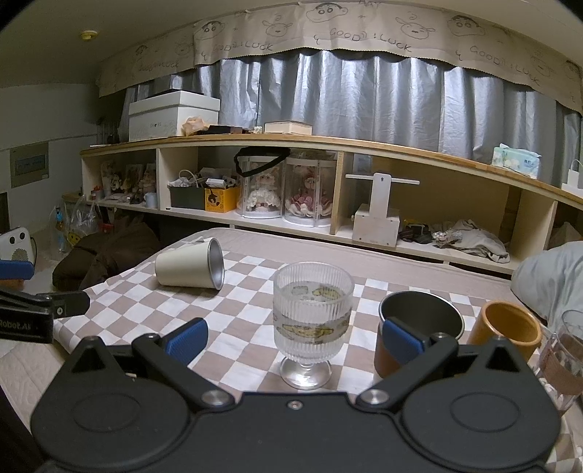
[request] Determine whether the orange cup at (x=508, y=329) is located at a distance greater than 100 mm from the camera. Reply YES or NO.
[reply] YES.
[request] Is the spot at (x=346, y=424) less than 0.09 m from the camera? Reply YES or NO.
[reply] YES.
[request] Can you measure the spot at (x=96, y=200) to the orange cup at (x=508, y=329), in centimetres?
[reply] About 164 cm apart.
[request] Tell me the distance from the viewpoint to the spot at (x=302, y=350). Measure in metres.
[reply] 0.23 m from the camera.
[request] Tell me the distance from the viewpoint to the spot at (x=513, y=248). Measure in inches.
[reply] 30 in or so.
